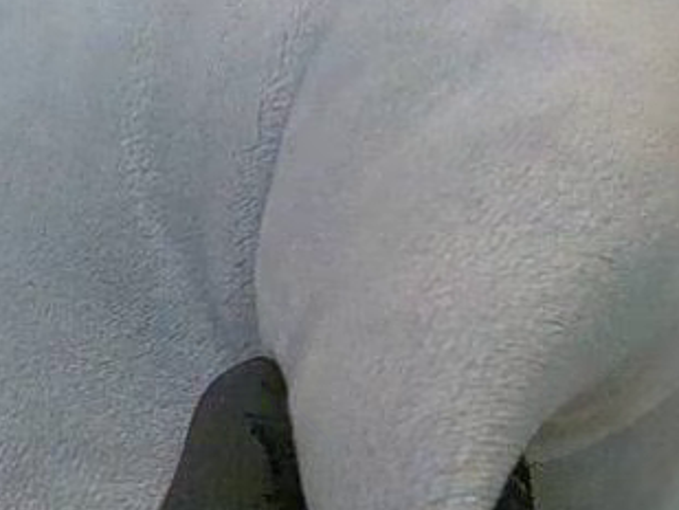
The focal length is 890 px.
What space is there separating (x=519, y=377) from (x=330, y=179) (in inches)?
1.37

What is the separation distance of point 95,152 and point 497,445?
0.08 metres

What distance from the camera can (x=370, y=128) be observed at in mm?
90

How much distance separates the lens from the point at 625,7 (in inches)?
3.74

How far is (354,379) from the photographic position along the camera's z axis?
6.6 centimetres

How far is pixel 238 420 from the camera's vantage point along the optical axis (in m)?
0.07

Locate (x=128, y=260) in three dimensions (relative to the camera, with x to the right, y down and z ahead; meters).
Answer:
(-0.027, 0.001, 0.112)

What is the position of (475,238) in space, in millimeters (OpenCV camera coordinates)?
(10, -1, 69)

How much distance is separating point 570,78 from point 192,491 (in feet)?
0.16

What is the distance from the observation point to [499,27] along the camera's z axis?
0.300 feet

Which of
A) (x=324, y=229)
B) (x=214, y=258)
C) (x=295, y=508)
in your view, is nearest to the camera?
(x=295, y=508)

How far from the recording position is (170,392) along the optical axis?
0.339 feet

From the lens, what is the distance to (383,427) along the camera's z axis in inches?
2.46

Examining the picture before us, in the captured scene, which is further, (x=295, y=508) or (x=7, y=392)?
(x=7, y=392)

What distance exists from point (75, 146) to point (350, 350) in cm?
6.7

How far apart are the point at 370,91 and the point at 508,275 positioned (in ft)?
0.12

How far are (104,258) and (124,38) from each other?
0.108ft

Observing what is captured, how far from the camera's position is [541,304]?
0.214 feet

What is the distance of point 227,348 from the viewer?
0.341 feet

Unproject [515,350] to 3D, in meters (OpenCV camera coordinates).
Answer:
(0.012, 0.007, 0.063)

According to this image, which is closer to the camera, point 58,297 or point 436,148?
point 436,148

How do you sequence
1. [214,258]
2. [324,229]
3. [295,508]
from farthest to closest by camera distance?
[214,258]
[324,229]
[295,508]

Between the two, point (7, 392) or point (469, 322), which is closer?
point (469, 322)
